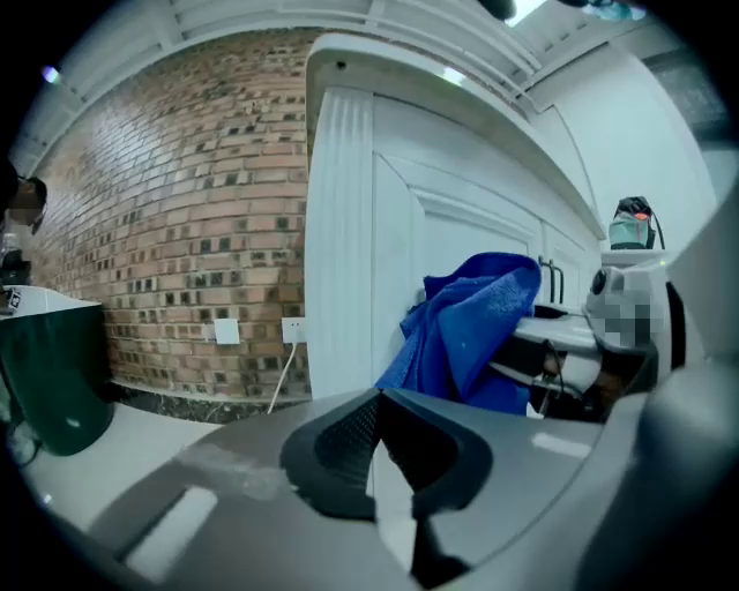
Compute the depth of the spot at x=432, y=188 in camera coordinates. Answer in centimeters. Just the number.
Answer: 14.4
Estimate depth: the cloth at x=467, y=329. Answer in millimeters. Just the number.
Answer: 94
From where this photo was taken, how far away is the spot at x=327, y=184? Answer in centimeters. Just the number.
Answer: 11.8
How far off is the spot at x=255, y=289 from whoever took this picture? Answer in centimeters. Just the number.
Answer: 50.8
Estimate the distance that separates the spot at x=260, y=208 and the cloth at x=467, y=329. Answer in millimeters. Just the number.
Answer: 673
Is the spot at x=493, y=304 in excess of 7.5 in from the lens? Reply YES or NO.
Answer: NO
